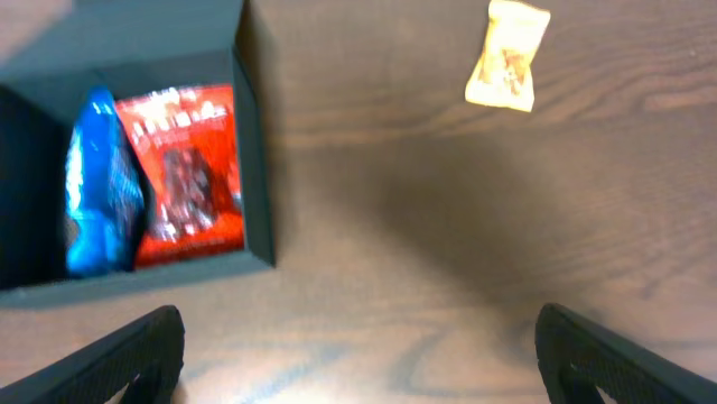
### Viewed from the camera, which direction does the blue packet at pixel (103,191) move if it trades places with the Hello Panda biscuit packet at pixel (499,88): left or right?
right

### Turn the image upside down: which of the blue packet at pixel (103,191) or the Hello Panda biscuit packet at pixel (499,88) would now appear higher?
the blue packet

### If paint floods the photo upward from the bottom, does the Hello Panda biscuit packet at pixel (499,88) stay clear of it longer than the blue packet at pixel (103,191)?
yes

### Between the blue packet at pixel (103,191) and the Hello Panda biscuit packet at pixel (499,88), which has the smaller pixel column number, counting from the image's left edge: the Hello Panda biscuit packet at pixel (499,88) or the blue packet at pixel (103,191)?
the blue packet

